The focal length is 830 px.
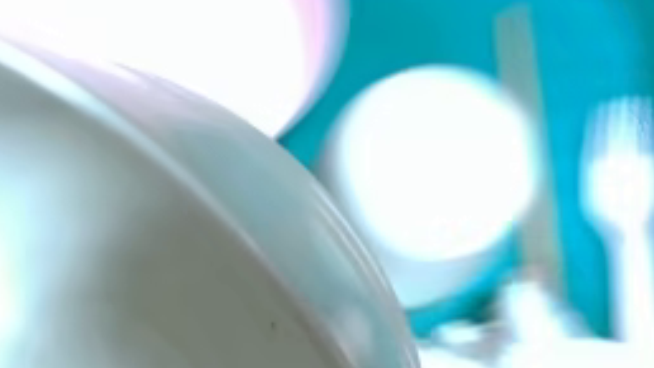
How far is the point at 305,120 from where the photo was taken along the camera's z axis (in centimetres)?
32.7

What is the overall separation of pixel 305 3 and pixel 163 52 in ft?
0.168

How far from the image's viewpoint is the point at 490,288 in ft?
1.022

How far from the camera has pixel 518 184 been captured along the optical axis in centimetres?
23.4

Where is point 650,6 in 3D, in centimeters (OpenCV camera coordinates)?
(13.5, -7.4, 33.1)

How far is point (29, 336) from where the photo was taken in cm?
13.4

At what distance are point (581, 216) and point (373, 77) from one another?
100 mm

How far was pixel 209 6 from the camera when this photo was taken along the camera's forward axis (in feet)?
0.955

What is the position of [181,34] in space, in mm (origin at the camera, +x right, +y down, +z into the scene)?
(-48, -51, 288)

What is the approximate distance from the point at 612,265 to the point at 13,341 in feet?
0.798

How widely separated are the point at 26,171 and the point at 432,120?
0.440 ft

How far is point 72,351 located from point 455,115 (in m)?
0.136

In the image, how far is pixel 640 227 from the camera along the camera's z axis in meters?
0.314

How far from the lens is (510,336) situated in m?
0.256

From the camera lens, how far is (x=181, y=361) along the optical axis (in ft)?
0.430

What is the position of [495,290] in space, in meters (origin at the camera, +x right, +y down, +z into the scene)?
(0.065, 0.041, 0.311)

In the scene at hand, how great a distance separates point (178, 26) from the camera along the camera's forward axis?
289 millimetres
